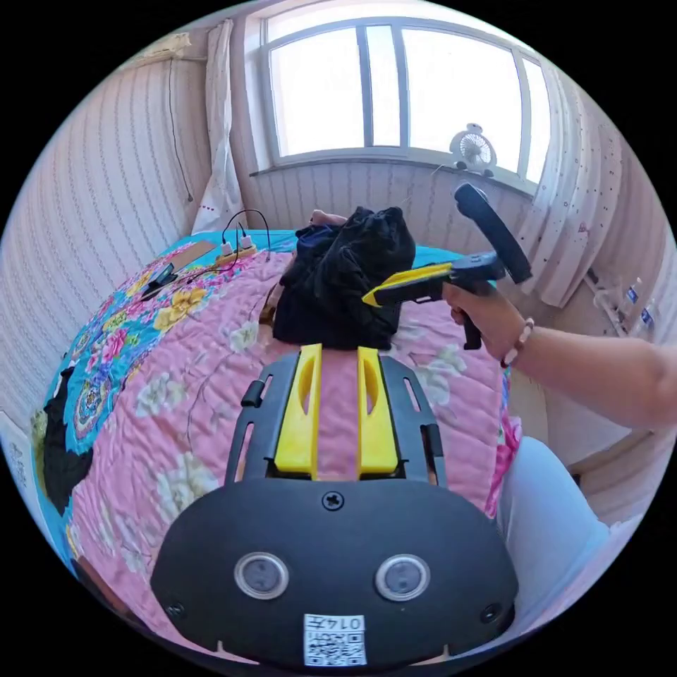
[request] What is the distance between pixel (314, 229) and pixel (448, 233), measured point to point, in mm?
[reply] Approximately 924 mm.
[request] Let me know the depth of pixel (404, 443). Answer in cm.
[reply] Approximately 7 cm.
